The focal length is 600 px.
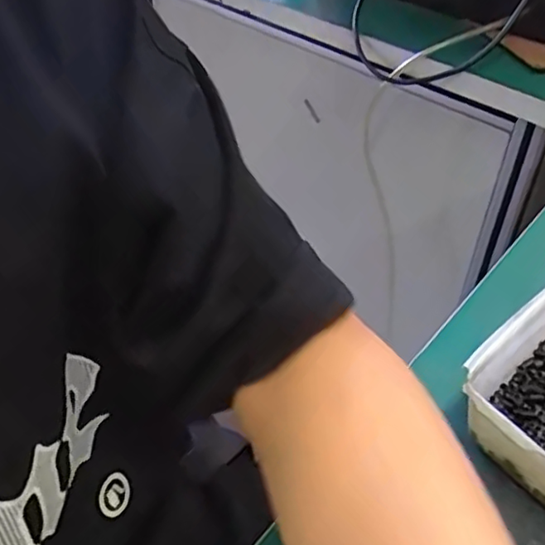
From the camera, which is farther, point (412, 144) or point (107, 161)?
point (412, 144)

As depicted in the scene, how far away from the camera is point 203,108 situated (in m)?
0.247

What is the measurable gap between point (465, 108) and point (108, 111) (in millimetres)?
601

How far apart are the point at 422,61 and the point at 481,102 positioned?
85mm

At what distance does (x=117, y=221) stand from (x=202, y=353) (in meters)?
0.086

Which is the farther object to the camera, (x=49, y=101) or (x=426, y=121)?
(x=426, y=121)

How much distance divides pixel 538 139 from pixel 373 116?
0.224 metres

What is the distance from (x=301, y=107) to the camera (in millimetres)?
910

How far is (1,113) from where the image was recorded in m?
0.181

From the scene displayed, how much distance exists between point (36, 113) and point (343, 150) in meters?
0.738

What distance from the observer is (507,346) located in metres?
0.339

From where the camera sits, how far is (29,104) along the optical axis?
0.186 meters

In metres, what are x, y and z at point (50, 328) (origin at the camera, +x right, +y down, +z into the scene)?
(-0.075, 0.018, 0.211)

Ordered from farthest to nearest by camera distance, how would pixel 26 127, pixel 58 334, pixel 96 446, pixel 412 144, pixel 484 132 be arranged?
pixel 412 144 → pixel 484 132 → pixel 96 446 → pixel 58 334 → pixel 26 127

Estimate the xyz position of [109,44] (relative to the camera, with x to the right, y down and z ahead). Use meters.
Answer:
(-0.056, -0.079, 0.207)

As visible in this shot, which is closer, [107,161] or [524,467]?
[107,161]

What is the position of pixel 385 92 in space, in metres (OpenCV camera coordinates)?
(0.149, -0.238, 0.761)

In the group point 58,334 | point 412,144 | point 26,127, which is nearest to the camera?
point 26,127

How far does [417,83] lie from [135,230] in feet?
1.947

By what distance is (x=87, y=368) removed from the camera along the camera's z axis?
26.1 cm

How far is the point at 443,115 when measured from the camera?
0.736m

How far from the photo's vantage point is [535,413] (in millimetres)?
340

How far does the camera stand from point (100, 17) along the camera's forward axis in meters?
0.206
